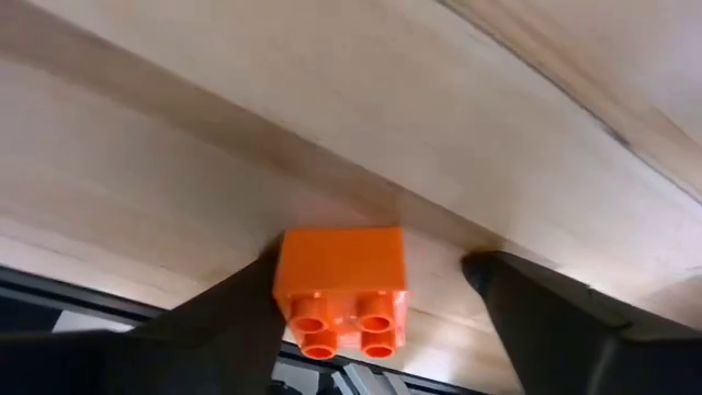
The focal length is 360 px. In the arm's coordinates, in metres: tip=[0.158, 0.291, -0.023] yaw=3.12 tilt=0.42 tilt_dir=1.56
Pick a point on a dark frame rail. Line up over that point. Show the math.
Dark frame rail: at (99, 291)
Spot straight below the gripper: (392, 257)
Error right in the image ~ -0.088 m
Error up in the image ~ -0.003 m
Image right, in the arm's axes = (cos(yaw), sin(yaw)) = (cos(3.12), sin(3.12)) = (-1.000, 0.022)
Image up, in the arm's axes = (-sin(yaw), cos(yaw)) = (-0.022, -1.000)
Move = error right * image right + error up * image up = -0.088 * (-1.000, 0.022) + (-0.003) * (-0.022, -1.000) = (0.088, 0.001) m
New position = tip + move = (0.158, 0.291) + (0.088, 0.001) = (0.246, 0.292) m
Distance to move = sqrt(0.088**2 + 0.001**2) = 0.088 m
Lined up before moving (within 0.02 m)? 0.088 >= 0.02, so no
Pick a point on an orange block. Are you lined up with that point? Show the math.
Orange block: at (341, 288)
Spot straight below the gripper: (392, 257)
Error right in the image ~ -0.014 m
Error up in the image ~ 0.023 m (as if seen from straight overhead; perspective puts the point's pixel below the landing spot)
Image right, in the arm's axes = (cos(yaw), sin(yaw)) = (cos(3.12), sin(3.12)) = (-1.000, 0.022)
Image up, in the arm's axes = (-sin(yaw), cos(yaw)) = (-0.022, -1.000)
Move = error right * image right + error up * image up = -0.014 * (-1.000, 0.022) + 0.023 * (-0.022, -1.000) = (0.013, -0.023) m
New position = tip + move = (0.158, 0.291) + (0.013, -0.023) = (0.171, 0.268) m
Distance to move = sqrt(0.013**2 + (-0.023)**2) = 0.026 m
Lined up (within 0.02 m)? 0.026 >= 0.02, so no
